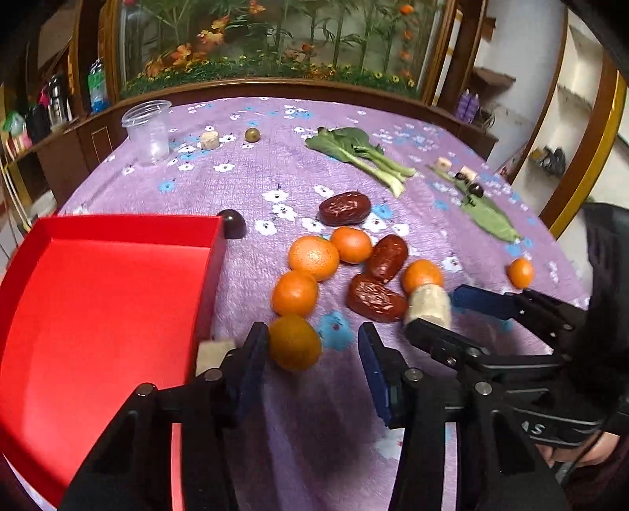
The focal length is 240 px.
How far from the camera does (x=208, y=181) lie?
0.249 metres

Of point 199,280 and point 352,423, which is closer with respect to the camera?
point 352,423

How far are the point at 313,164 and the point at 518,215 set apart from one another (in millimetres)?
396

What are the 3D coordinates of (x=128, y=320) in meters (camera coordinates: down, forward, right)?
(0.039, 0.130, -0.130)

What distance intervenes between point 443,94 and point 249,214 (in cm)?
172.4

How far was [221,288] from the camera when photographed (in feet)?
0.541

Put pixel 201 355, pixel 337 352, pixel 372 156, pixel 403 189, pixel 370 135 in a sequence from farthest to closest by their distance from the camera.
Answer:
pixel 370 135, pixel 372 156, pixel 403 189, pixel 337 352, pixel 201 355

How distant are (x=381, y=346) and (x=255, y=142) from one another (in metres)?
0.343

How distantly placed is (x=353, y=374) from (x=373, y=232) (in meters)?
0.138

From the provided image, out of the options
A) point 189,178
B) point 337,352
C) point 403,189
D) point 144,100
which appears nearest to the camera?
point 337,352

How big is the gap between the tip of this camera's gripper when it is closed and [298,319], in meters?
0.009

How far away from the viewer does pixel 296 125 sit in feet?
1.291

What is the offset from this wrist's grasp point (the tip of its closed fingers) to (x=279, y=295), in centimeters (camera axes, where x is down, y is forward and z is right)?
(-1.7, 1.1, -2.0)

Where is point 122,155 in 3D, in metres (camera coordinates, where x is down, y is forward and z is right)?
(-0.183, 0.277, -0.319)

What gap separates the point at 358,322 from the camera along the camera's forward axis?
0.162 meters

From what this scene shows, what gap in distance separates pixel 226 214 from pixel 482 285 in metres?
0.254

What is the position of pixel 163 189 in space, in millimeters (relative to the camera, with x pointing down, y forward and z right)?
(-88, 233, -175)

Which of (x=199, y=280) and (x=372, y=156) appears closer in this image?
(x=199, y=280)

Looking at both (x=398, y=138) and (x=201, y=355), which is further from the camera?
(x=398, y=138)

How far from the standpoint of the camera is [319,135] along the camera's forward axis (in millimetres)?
328

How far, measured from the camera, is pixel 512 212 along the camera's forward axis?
33.3cm

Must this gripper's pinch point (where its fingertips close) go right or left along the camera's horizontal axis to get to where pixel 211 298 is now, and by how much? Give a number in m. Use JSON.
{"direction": "left", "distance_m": 0.067}

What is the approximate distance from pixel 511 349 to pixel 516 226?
0.872 feet

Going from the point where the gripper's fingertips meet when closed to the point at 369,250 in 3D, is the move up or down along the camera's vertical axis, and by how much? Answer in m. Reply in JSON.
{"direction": "up", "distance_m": 0.046}

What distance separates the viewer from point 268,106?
1.508 feet

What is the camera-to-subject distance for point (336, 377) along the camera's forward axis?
0.444 feet

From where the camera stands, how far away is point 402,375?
7.7 cm
